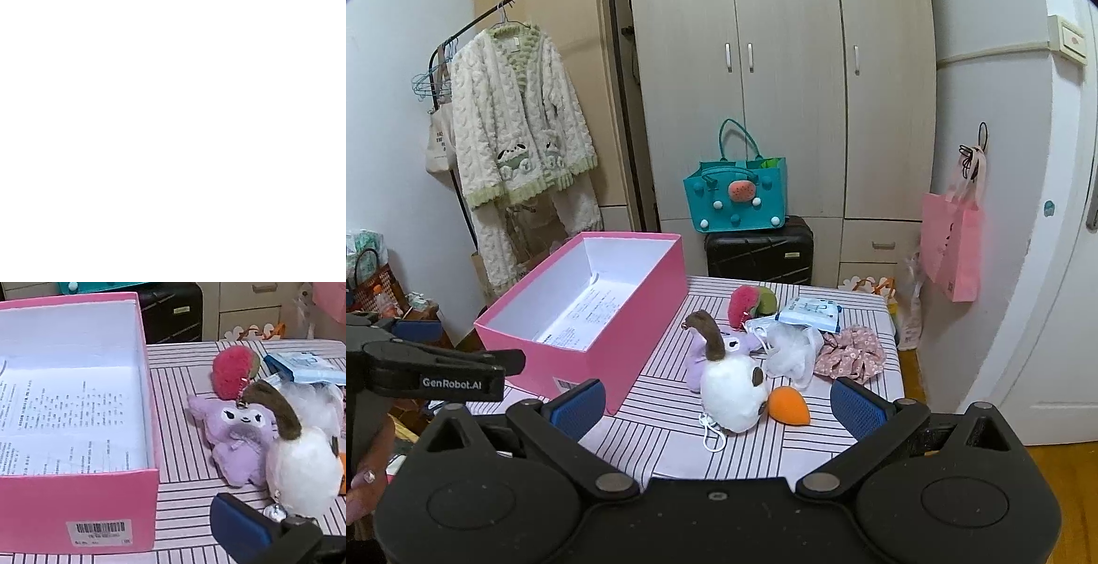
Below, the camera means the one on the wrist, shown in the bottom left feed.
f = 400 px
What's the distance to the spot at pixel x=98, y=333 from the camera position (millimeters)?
503
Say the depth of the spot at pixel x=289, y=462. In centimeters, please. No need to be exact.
34
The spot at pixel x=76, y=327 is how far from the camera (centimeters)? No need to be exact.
49
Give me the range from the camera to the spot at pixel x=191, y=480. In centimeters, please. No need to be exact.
41
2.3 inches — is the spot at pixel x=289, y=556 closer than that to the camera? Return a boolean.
false
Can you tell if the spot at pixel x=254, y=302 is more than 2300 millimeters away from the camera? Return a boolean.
false
